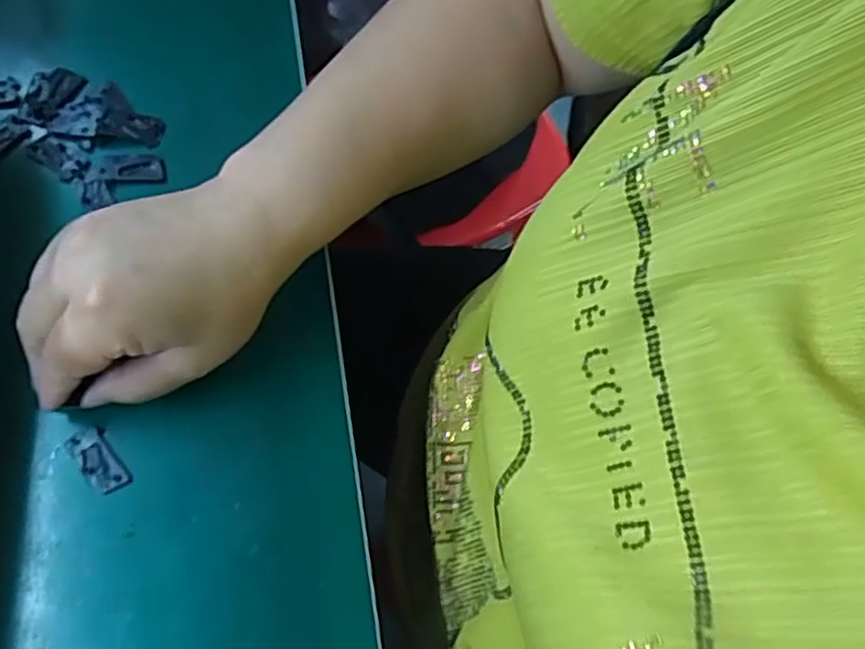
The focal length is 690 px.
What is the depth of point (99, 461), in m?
0.330
